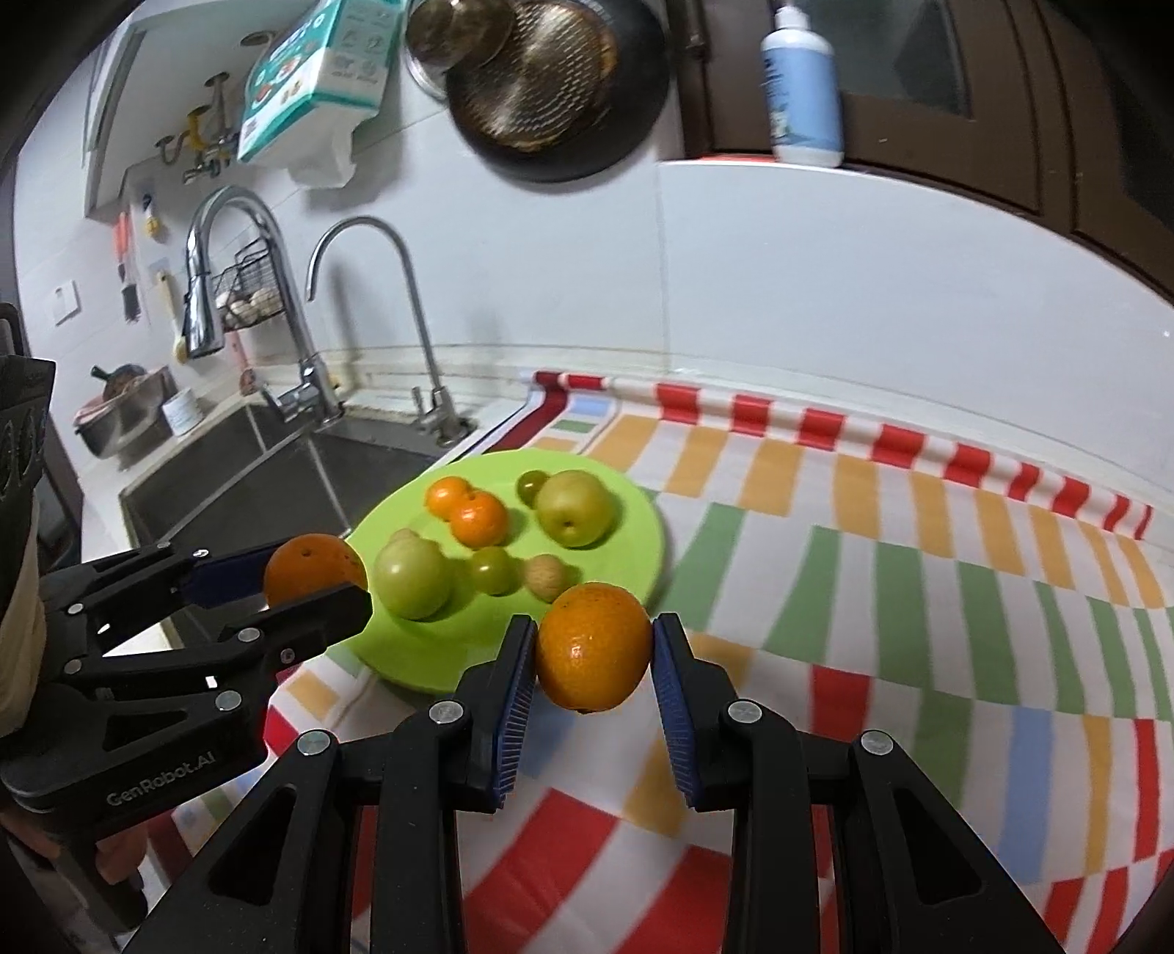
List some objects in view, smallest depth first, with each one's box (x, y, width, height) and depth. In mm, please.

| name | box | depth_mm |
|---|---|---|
| green plate | [346, 448, 317, 245] | 225 |
| small green fruit | [468, 547, 49, 49] | 258 |
| small green fruit | [516, 470, 33, 38] | 321 |
| chrome faucet | [305, 215, 167, 232] | 456 |
| stainless steel sink | [122, 405, 321, 240] | 495 |

